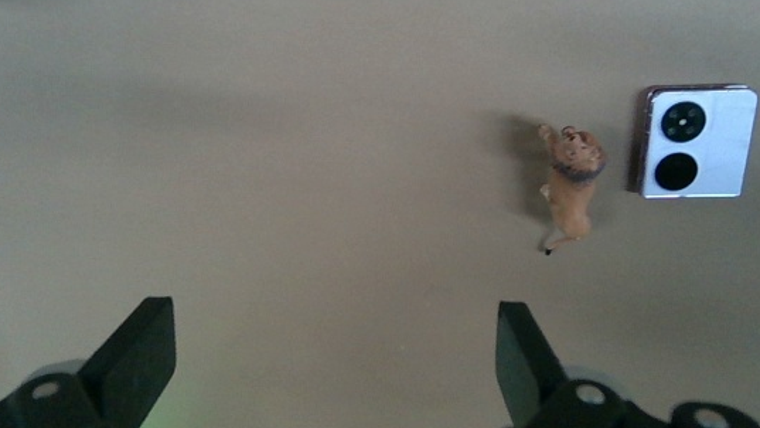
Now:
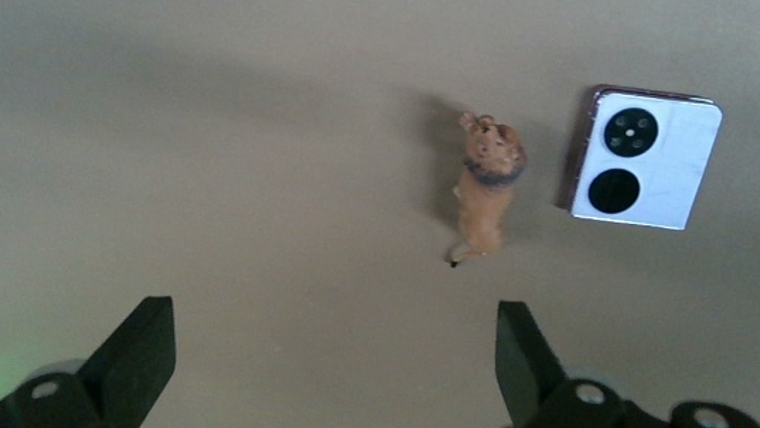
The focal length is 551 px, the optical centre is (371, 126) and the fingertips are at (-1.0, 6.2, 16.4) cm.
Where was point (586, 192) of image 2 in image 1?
[653, 175]
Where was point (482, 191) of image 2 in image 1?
[572, 187]
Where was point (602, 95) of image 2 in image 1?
[654, 95]
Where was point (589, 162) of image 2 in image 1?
[652, 150]
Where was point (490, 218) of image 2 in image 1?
[580, 208]
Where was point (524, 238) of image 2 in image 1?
[606, 222]
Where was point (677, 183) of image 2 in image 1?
[728, 158]
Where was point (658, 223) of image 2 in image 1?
[718, 193]
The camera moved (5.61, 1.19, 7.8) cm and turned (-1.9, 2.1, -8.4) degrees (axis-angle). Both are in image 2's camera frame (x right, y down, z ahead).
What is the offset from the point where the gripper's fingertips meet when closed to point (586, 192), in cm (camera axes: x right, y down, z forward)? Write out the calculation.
Match in image 1: (653, 175)
Lens distortion: small
With the camera's turn undone = (653, 175) rotated by (1.9, -2.1, 8.4) degrees = (619, 194)
Parallax in x = 619 − 586 = 33 px
Pixels from centre = 619 − 371 = 248 px
Depth = (focal length × move right − pixels from centre × move ahead) / parallax = (551 × 5.61 − 248 × 7.8) / 33 = (3091.11 − 1934.4) / 33 = 1156.71 / 33 = 35.1 cm
Right of the camera ≈ 13.9 cm
Down from the camera ≈ 4.2 cm
From the fingertips = (right, down, depth) − fingertips = (13.9, 4.2, 35.1) − (-1.0, 6.2, 16.4) = (14.9, -2.0, 18.7) cm
If I closed now, would that point be between the fingertips? no
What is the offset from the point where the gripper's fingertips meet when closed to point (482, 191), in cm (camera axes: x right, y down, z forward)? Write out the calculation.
Match in image 1: (572, 187)
Lens distortion: small
With the camera's turn undone = (572, 187) rotated by (1.9, -2.1, 8.4) degrees = (539, 195)
Parallax in x = 539 − 482 = 57 px
Pixels from centre = 539 − 371 = 168 px
Depth = (focal length × move right − pixels from centre × move ahead) / parallax = (551 × 5.61 − 168 × 7.8) / 57 = (3091.11 − 1310.4) / 57 = 1780.71 / 57 = 31.2 cm
Right of the camera = (x − centre x) × depth / focal length = (482 − 371) × 31.2 / 551 = 6.3 cm
Down from the camera = (y − centre y) × depth / focal length = (191 − 126) × 31.2 / 551 = 3.7 cm
From the fingertips = (right, down, depth) − fingertips = (6.3, 3.7, 31.2) − (-1.0, 6.2, 16.4) = (7.3, -2.5, 14.8) cm
If I closed now, would that point be between the fingertips? no
